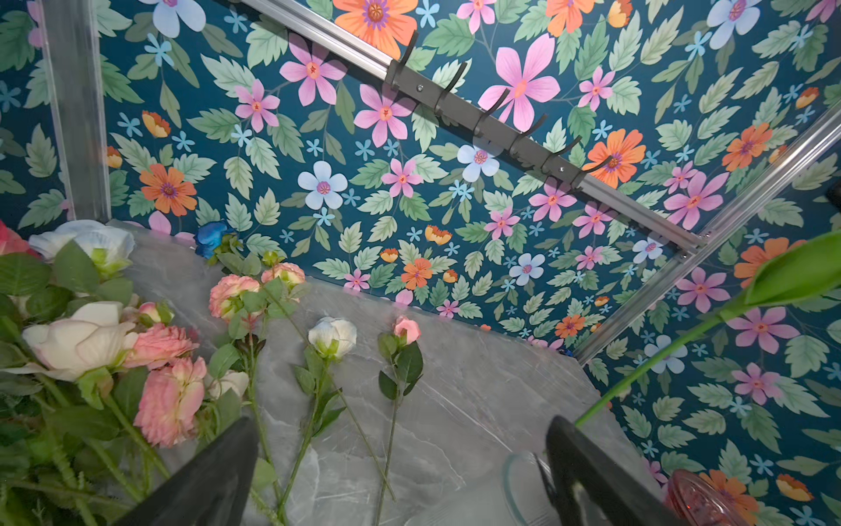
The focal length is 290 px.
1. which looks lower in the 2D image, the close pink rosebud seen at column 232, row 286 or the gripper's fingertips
the gripper's fingertips
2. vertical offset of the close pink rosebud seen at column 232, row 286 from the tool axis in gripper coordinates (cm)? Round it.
down by 14 cm
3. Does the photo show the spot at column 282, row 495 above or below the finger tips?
below
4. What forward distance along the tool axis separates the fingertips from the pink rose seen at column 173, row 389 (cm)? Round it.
~14 cm
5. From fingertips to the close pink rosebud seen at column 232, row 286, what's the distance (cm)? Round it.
~43 cm
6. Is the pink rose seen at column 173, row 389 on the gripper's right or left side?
left
